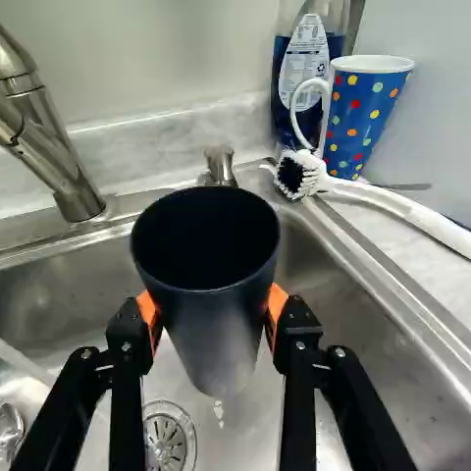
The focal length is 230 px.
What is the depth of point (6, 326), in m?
0.320
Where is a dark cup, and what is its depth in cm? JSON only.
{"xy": [205, 242], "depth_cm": 14.4}
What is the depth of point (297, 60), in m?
0.306
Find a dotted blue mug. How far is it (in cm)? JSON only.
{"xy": [362, 92], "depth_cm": 25.5}
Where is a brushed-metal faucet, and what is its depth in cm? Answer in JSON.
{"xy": [20, 120], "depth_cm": 17.9}
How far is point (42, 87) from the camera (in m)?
0.223
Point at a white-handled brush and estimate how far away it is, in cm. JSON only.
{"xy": [307, 171], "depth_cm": 29.3}
